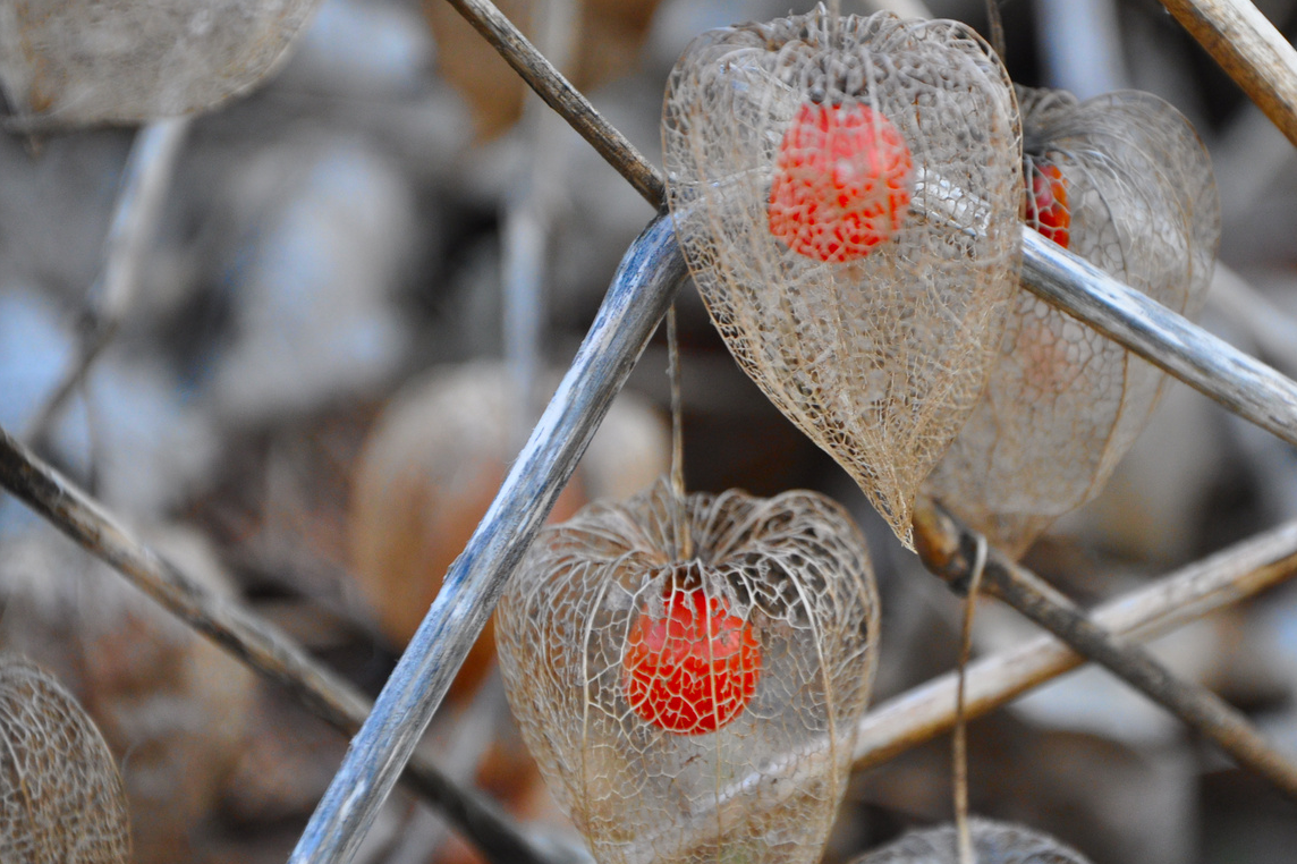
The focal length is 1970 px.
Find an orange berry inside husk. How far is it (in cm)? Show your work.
Pixel: (839, 183)
Opposite edges: (817, 260), (862, 103)
Size in pixels = √((862 − 817)² + (260 − 103)²) = 163 px
Real size ≈ 1.3 cm
Depth = focal length × real size / size in pixels = 1970 × 1.3 / 163 = 15.7 cm
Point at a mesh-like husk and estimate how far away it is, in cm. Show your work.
Pixel: (878, 247)
Opposite edges: (804, 15), (907, 539)
Size in pixels = √((907 − 804)² + (539 − 15)²) = 534 px
Real size ≈ 4.3 cm
Depth = focal length × real size / size in pixels = 1970 × 4.3 / 534 = 15.9 cm
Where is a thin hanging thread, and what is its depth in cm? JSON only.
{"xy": [959, 728], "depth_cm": 20.3}
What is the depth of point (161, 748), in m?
0.285
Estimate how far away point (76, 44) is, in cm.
16.1
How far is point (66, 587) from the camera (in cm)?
29.4
